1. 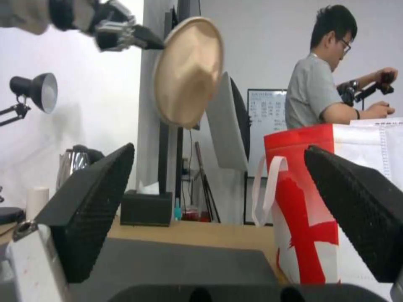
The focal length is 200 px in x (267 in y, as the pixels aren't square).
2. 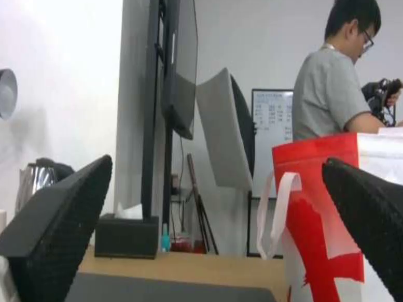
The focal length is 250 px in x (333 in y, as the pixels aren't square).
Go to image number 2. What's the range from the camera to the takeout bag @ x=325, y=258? 37.0 cm
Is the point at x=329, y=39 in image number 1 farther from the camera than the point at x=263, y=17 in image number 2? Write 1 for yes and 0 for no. 0
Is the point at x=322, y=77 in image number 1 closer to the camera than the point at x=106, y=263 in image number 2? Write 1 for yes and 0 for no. 0
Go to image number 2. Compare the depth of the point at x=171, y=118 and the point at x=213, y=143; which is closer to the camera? the point at x=171, y=118
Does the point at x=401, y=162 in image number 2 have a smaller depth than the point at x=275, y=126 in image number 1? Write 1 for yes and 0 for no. 1
